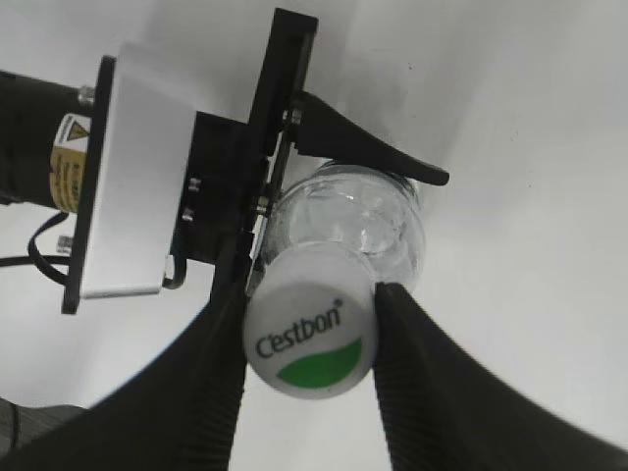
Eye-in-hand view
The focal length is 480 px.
**distance camera the cap at pixel (309, 339)**
Around 9.8 cm.

**The bottle at pixel (383, 222) to the cap at pixel (309, 339), how far?**
It comes to 7.1 cm.

**Find which of the bottle at pixel (383, 222) and the spot at pixel (396, 16) lies farther from the camera.**
The spot at pixel (396, 16) is the more distant one.

